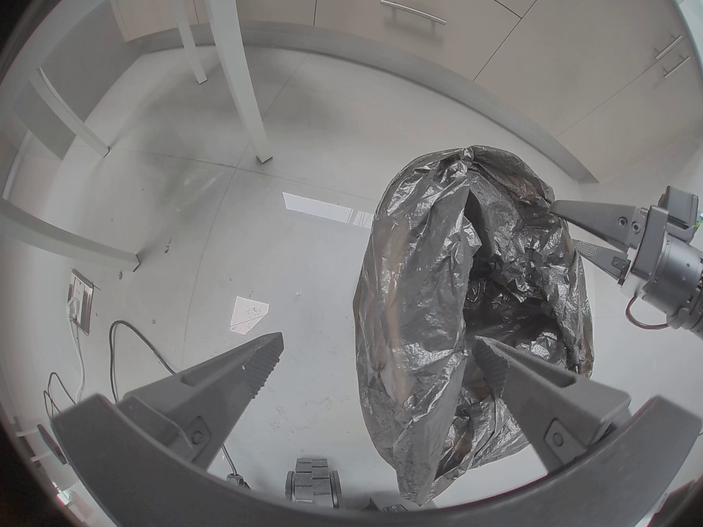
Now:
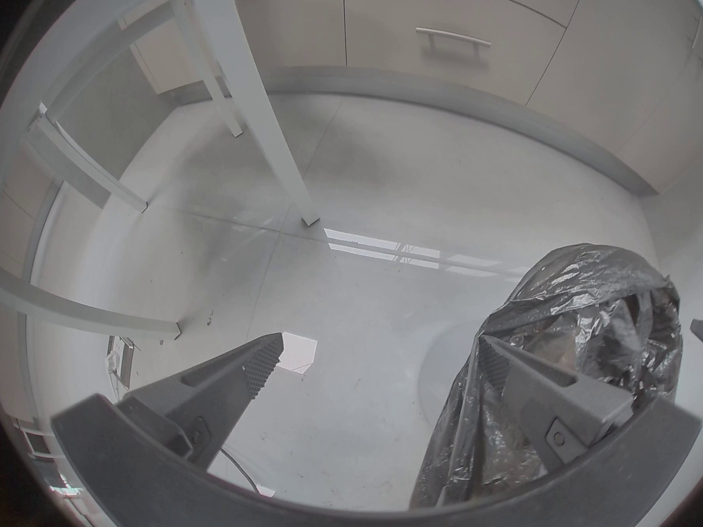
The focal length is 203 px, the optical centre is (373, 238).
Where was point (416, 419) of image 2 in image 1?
[350, 332]
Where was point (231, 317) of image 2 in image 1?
[188, 243]
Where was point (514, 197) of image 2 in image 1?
hidden
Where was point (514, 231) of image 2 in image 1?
hidden
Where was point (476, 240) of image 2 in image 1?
hidden
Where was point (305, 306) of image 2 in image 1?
[256, 230]
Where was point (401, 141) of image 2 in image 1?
[354, 99]
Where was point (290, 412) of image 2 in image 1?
[239, 328]
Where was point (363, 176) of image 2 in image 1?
[315, 124]
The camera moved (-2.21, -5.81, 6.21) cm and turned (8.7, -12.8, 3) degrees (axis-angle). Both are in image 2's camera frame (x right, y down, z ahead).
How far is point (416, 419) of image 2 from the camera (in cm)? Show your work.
Match in image 1: (350, 332)
Lens distortion: too large to triangulate
Depth ≈ 23.2 cm
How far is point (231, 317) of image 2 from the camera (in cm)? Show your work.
Match in image 1: (188, 243)
Lens distortion: too large to triangulate
Depth ≈ 28.0 cm
